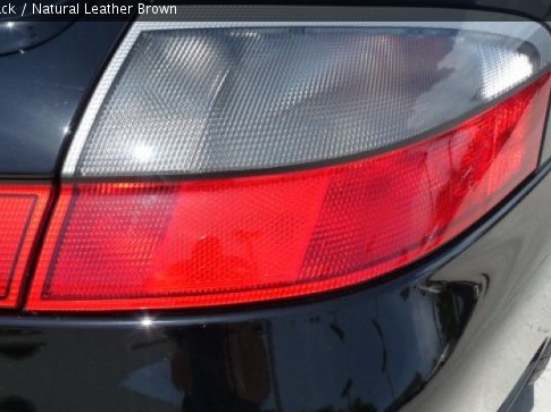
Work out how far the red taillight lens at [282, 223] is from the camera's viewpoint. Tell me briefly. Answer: 90.7 cm or so.
